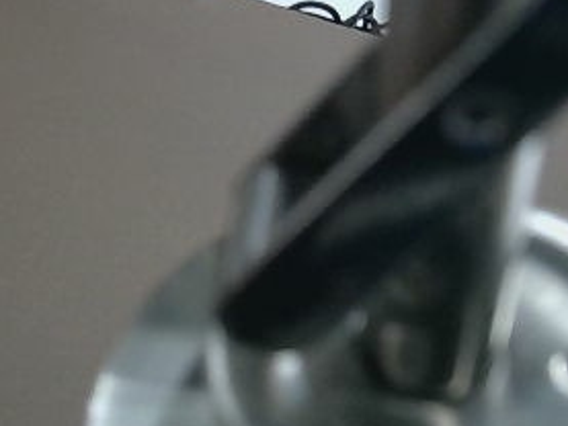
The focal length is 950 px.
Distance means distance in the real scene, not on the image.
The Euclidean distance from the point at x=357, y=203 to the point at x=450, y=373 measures 3.2 cm.
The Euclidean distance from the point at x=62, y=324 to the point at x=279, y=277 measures 26.0 cm.
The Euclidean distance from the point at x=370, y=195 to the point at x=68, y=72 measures 40.9 cm.
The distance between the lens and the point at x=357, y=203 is 10.9 cm.
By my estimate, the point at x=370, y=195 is 10.8 cm from the camera.
